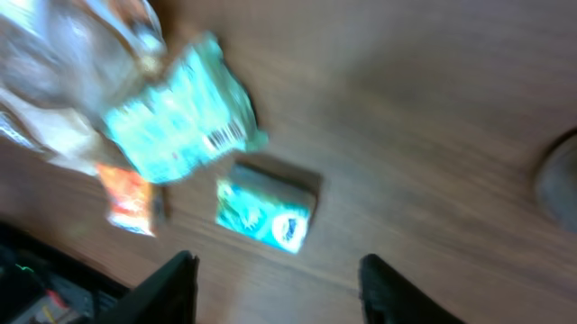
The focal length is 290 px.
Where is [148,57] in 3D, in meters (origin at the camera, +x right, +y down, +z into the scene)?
(-0.101, -0.077, 0.214)

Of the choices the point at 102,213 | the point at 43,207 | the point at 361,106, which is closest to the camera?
the point at 361,106

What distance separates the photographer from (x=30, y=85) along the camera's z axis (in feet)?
0.744

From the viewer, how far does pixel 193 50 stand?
189mm

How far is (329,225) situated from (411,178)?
0.077 meters

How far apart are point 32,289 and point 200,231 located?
29.6 cm

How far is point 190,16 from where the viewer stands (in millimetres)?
200

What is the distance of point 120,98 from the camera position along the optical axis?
0.735ft

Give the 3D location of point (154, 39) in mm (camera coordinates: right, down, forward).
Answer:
(-91, -85, 202)

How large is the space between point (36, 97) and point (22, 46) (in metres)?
0.038

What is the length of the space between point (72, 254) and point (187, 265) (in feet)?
1.443

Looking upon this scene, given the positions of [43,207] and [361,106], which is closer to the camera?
[361,106]

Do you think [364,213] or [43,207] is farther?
[43,207]

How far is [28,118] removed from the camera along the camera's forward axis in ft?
0.756

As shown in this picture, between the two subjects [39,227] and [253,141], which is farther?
[39,227]

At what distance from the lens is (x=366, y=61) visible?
0.178m

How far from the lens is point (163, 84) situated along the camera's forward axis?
21.4 centimetres

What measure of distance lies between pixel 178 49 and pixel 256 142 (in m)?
0.089

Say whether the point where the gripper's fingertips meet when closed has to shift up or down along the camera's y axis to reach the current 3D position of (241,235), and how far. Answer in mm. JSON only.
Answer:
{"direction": "down", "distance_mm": 37}

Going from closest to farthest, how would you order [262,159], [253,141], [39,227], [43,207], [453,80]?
[453,80] < [253,141] < [262,159] < [43,207] < [39,227]

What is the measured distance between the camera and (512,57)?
0.154 metres

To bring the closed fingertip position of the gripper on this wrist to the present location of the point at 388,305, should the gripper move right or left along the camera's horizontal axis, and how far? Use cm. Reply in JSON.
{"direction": "right", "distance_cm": 2.7}

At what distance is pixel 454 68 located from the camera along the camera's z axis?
0.541ft

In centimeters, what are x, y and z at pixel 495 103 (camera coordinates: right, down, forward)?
(12.0, -3.3, 16.6)

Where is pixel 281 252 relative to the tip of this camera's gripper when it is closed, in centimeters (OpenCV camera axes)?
(-0.4, 5.1, 18.0)

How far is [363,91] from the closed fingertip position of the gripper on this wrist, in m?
0.131

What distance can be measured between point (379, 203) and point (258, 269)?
148mm
